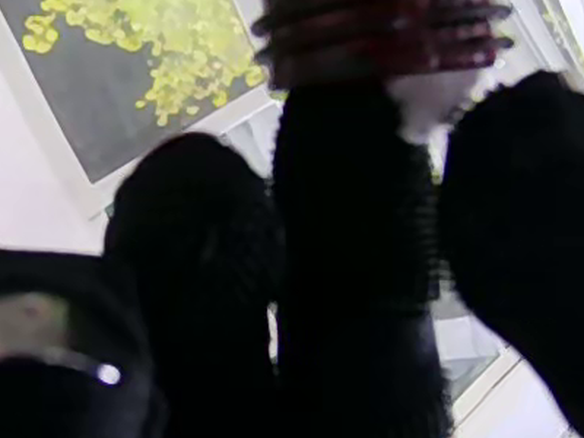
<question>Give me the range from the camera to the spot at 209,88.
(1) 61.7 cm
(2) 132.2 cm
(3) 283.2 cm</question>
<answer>(1) 61.7 cm</answer>
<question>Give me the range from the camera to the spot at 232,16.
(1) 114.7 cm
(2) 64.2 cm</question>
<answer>(2) 64.2 cm</answer>
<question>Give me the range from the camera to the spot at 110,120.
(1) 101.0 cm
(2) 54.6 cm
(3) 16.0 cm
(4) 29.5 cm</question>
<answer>(2) 54.6 cm</answer>
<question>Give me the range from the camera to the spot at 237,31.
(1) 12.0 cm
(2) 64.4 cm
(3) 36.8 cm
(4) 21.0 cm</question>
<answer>(2) 64.4 cm</answer>
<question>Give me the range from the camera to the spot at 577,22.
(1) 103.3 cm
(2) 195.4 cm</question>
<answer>(1) 103.3 cm</answer>
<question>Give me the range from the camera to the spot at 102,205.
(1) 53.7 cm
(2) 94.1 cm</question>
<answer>(1) 53.7 cm</answer>
